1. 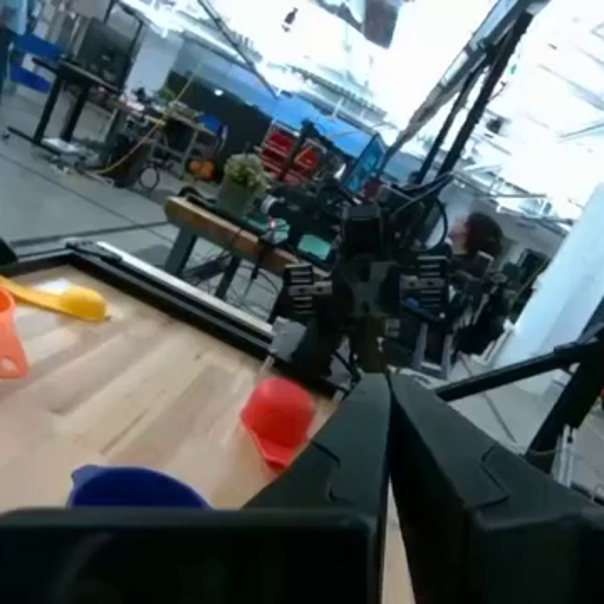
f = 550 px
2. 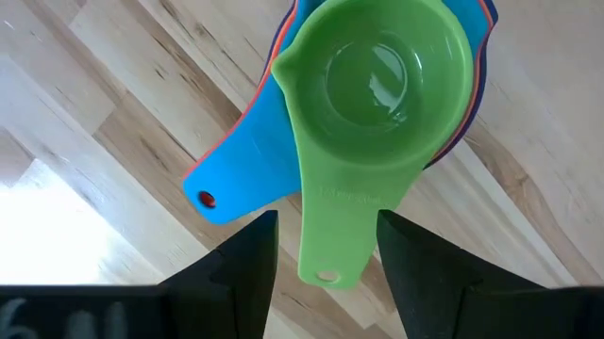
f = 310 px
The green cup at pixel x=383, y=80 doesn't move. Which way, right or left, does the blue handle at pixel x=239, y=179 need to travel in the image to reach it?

right

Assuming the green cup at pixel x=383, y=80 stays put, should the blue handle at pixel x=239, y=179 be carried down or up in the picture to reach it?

up

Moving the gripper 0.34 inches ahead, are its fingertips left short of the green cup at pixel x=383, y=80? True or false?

True

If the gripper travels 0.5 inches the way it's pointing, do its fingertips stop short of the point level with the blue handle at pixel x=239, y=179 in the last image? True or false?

True

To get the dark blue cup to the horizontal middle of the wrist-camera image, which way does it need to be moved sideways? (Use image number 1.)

right

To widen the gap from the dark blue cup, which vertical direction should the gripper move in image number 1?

up

